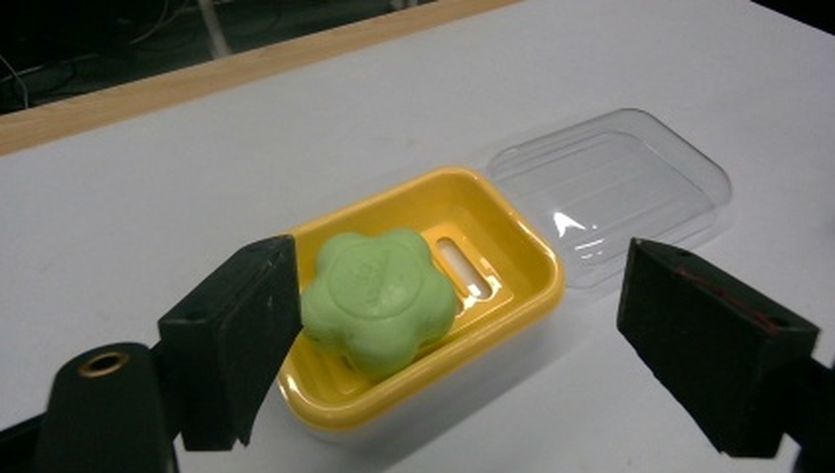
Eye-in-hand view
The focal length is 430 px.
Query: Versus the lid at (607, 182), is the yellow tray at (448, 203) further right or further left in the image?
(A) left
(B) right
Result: (A) left
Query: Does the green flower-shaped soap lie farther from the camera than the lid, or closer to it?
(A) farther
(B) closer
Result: (B) closer
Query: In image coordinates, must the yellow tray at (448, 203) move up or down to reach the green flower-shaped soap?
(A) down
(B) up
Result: (A) down
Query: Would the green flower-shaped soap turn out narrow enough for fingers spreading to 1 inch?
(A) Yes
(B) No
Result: (B) No
